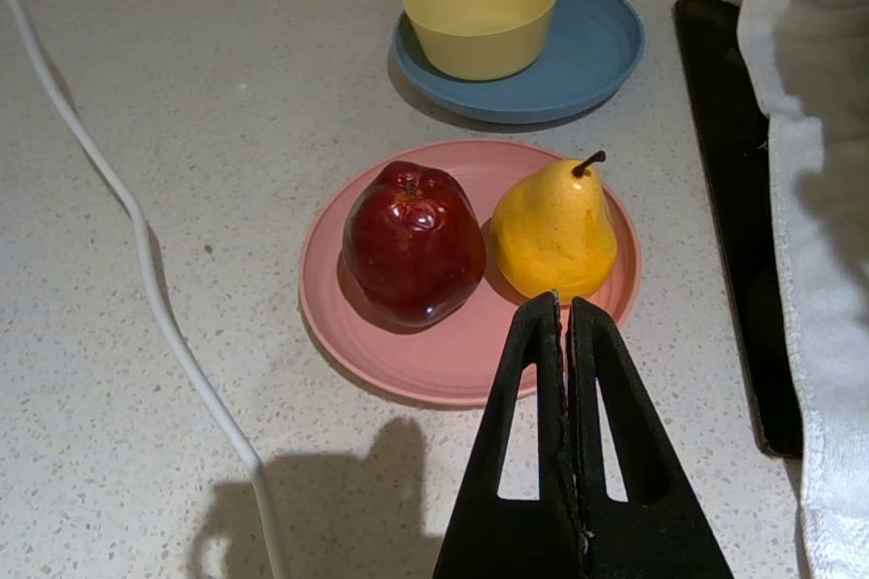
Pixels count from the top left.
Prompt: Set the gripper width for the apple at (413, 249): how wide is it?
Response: Around 7.0 cm

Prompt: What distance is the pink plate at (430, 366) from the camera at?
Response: Around 35.1 cm

